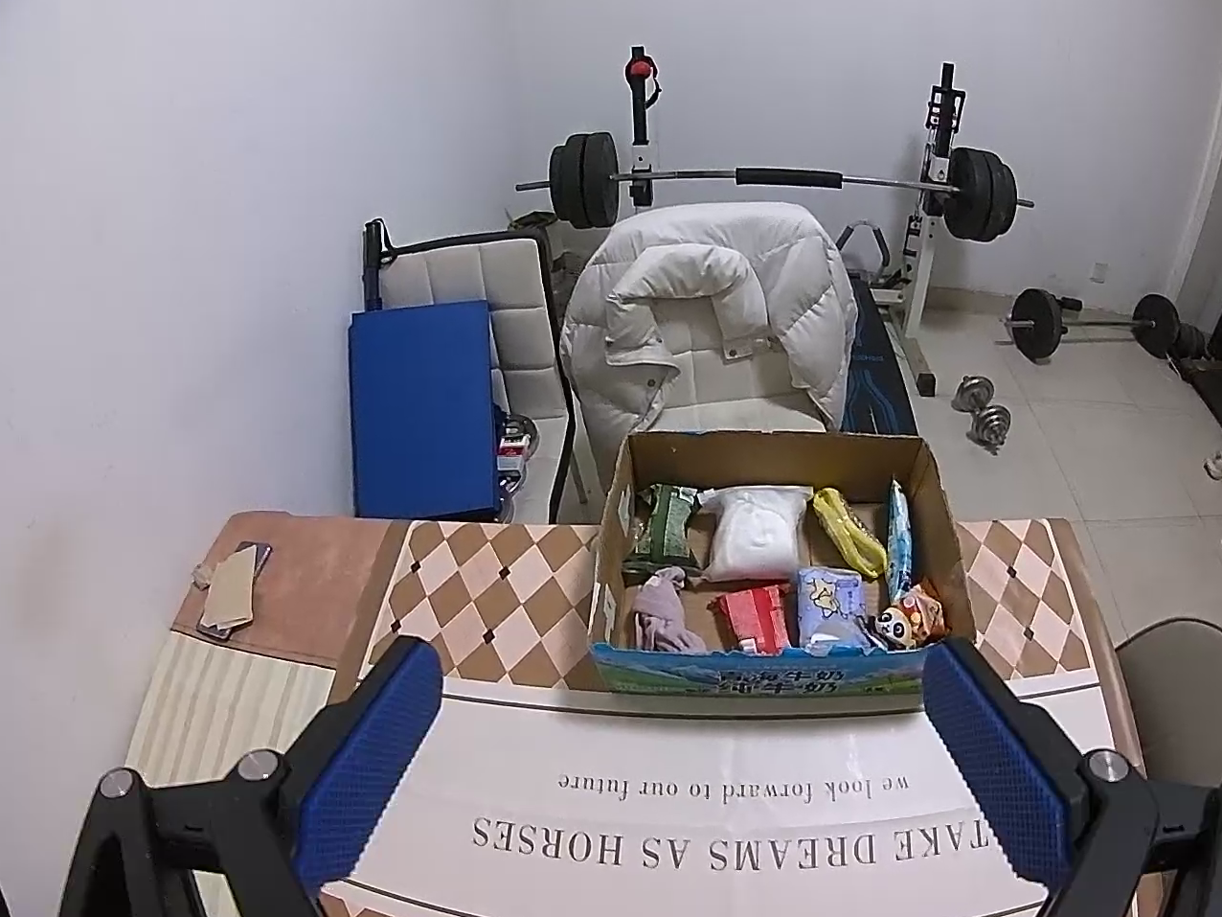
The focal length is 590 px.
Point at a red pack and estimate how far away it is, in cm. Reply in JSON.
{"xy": [756, 617], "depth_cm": 55.5}
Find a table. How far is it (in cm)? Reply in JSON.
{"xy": [502, 593], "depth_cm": 63.1}
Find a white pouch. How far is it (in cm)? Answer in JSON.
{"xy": [756, 531], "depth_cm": 60.0}
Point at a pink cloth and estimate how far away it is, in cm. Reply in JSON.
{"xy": [660, 617], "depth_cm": 54.8}
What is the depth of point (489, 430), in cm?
108.6
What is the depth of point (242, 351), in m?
0.728
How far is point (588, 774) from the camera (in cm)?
49.1
